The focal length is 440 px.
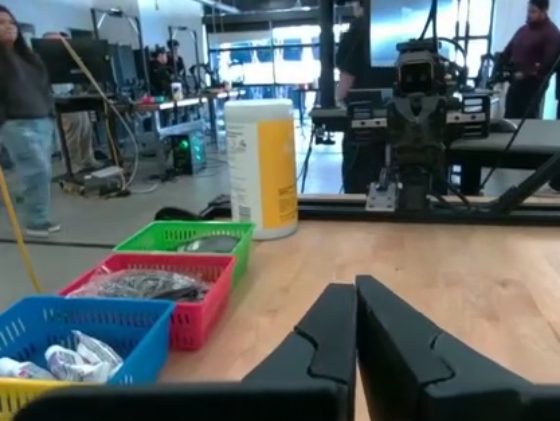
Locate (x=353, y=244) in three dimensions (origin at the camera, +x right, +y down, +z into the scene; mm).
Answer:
(115, 52, 668)

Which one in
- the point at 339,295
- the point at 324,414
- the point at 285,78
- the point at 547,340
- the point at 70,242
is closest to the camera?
the point at 324,414

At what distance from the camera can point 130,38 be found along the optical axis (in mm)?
4981

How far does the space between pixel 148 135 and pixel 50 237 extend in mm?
1848

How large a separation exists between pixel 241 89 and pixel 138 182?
1478 mm

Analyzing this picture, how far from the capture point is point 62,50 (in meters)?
4.166

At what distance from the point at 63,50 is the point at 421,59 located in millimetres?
4404

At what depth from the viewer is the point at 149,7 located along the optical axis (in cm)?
498.8

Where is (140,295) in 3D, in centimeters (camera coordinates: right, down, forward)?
(-13.8, 8.5, 44.3)

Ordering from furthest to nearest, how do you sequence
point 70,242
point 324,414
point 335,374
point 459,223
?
point 70,242 → point 459,223 → point 335,374 → point 324,414

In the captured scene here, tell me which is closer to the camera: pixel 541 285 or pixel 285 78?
pixel 541 285

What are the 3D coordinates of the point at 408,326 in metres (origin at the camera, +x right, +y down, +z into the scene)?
(0.023, 0.021, 0.076)

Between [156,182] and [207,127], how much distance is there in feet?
3.098

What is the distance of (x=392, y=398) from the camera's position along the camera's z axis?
0.232 ft

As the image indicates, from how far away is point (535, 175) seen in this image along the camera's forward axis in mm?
679

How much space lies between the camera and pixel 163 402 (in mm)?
36

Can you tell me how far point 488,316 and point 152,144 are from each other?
473.0 centimetres

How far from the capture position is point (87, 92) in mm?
4368

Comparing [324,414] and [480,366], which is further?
[480,366]

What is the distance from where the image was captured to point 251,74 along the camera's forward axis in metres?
4.643

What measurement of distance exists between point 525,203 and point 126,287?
0.674 metres

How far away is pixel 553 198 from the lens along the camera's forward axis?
2.571ft
